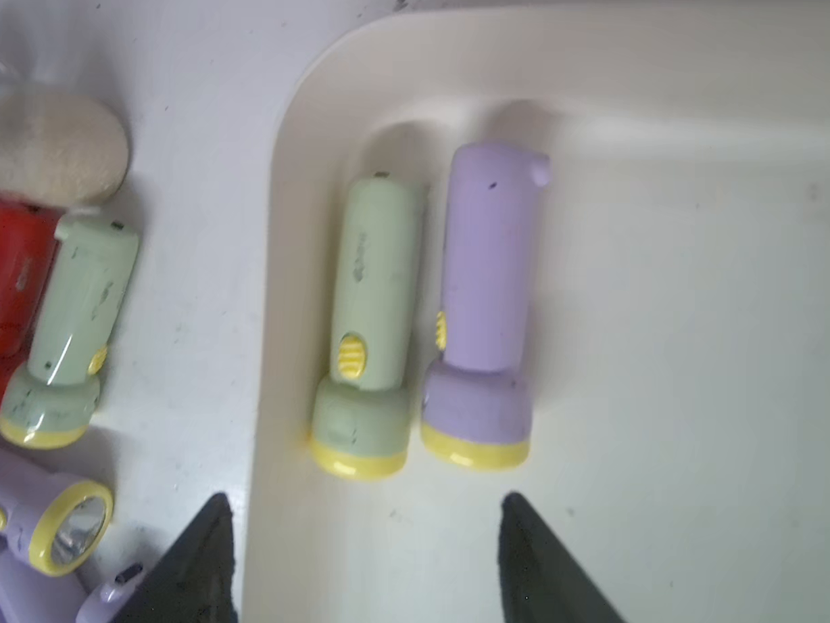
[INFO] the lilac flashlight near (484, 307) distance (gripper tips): 4.0 inches
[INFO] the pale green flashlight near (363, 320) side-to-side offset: left 0.1 inches
